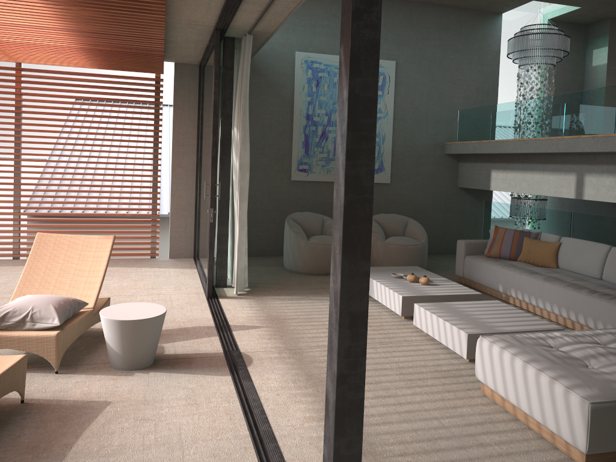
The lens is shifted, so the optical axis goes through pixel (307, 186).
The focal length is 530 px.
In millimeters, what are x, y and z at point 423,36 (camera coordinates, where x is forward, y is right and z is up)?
(9045, 1970, 2552)

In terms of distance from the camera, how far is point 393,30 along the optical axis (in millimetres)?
8893

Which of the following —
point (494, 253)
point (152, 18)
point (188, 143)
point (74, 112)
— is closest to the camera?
point (152, 18)

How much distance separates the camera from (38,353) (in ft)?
12.1

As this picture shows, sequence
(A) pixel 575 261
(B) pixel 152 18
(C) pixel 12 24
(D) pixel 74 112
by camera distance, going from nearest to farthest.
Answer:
(B) pixel 152 18, (C) pixel 12 24, (A) pixel 575 261, (D) pixel 74 112

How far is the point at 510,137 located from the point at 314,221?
10.3 feet

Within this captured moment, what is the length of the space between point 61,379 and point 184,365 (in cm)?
84

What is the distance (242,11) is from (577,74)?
24.4 feet

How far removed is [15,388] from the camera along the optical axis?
124 inches

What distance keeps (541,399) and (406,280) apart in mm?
2983

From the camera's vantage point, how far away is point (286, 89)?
27.7ft

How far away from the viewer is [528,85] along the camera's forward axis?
355 inches

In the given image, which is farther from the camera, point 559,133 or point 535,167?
point 535,167

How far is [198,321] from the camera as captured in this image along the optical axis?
198 inches

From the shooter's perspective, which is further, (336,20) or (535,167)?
(336,20)

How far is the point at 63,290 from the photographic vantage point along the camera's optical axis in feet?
14.5

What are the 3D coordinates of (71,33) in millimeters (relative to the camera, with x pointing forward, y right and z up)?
(5502, -2444, 1577)

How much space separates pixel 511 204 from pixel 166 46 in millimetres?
5872

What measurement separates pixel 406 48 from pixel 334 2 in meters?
1.44

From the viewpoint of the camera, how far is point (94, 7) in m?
4.52

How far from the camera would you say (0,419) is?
305 cm

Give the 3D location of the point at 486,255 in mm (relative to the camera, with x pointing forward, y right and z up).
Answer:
(6772, 2280, -879)

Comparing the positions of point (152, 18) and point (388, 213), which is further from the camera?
point (388, 213)
